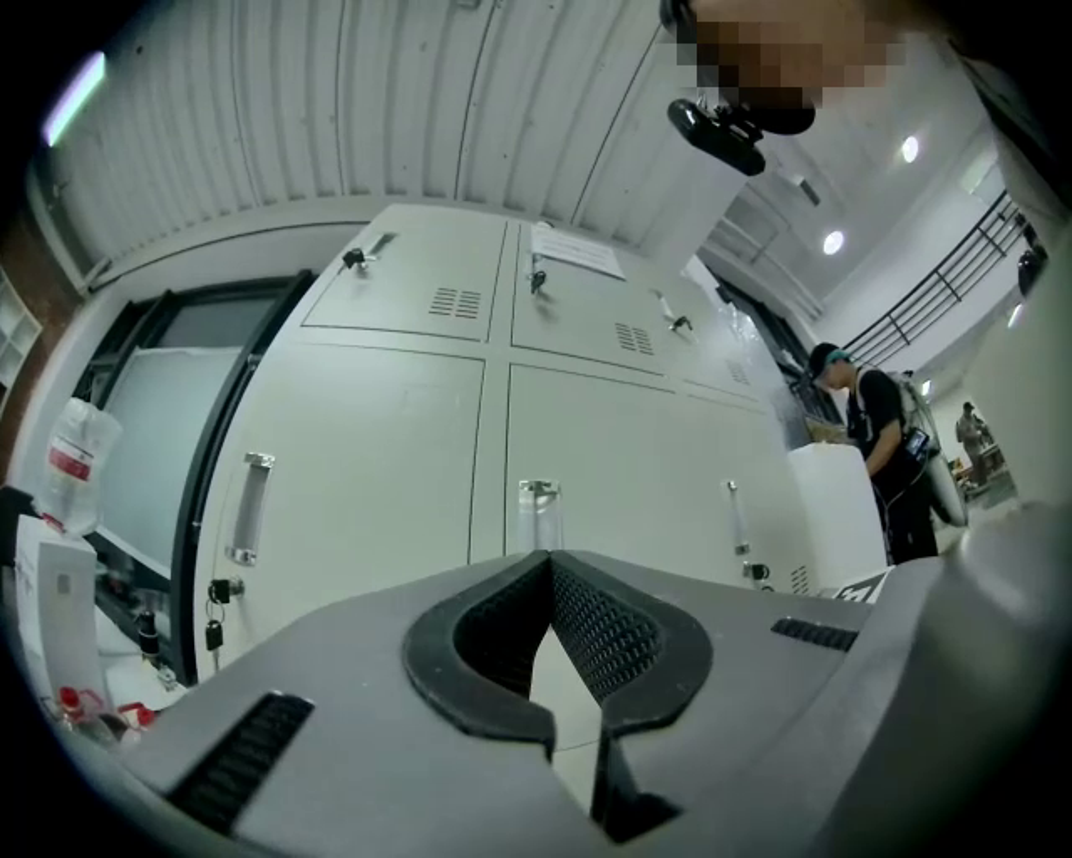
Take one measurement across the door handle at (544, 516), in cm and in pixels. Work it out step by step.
Actual span ≈ 4.1 cm
Edge pixels: (518, 516), (560, 516)
Span in the image = 560 - 518 = 42 px
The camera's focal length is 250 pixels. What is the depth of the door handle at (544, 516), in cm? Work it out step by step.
Depth = focal length × actual span / span in the image = 250 × 4.1 / 42 = 24.4 cm
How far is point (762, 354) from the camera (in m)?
0.767
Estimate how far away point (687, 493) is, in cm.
29.6
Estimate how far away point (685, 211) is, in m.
1.019
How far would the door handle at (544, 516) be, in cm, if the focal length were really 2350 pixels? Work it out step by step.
Depth = focal length × actual span / span in the image = 2350 × 4.1 / 42 = 229.4 cm
